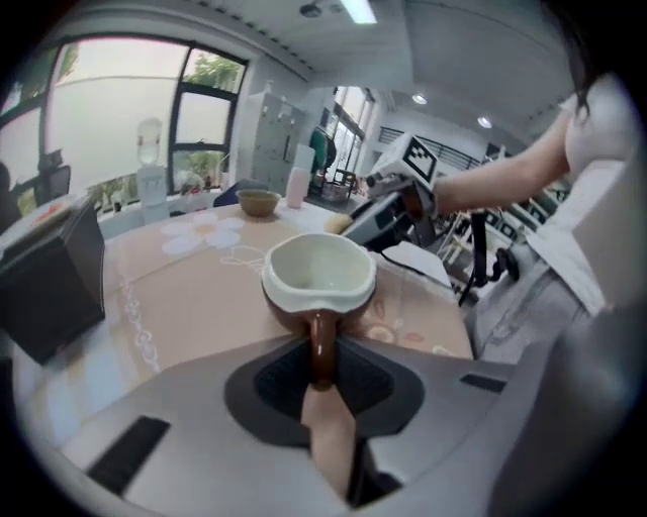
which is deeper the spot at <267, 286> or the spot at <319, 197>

The spot at <319, 197>

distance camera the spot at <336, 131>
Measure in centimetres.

~336 centimeters

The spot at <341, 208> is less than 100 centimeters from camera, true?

No

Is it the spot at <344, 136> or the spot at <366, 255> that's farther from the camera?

The spot at <344, 136>

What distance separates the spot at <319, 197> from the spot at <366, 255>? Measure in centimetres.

~334 centimeters

